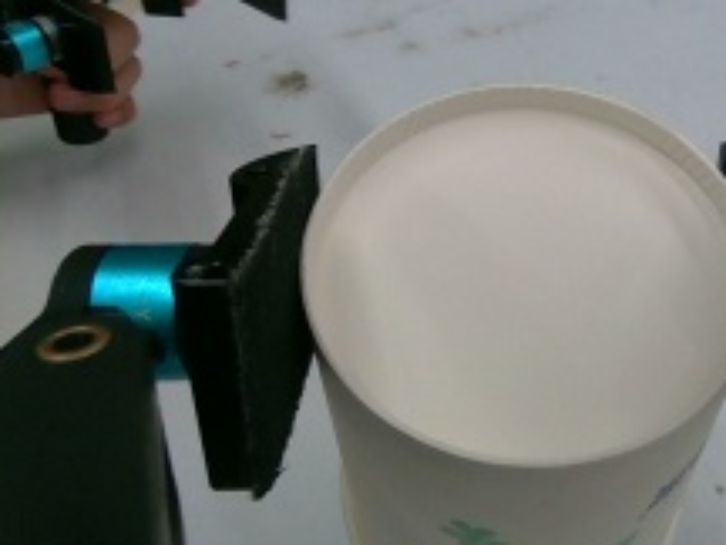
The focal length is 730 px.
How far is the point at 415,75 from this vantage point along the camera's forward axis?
0.41 metres

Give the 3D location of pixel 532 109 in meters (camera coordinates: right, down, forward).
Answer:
(0.023, -0.022, 0.097)

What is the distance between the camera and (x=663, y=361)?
79mm

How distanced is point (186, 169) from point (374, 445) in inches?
12.18

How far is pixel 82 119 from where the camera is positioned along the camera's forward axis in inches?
13.77

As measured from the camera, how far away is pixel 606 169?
0.09m

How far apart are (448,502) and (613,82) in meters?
0.33

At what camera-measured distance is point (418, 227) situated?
92mm

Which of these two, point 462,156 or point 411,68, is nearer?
point 462,156

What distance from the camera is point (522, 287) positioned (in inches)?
3.34

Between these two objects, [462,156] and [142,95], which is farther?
[142,95]

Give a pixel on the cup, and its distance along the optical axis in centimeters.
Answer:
[529, 344], 8.1 centimeters

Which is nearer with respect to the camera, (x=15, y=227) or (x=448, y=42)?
(x=15, y=227)

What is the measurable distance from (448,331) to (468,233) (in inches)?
0.52

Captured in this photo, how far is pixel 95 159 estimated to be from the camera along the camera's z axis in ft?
1.31

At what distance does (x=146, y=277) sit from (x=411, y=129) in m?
0.04

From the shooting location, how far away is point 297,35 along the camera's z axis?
46.9cm

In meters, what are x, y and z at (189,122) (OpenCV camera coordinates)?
(-0.093, -0.082, 0.411)
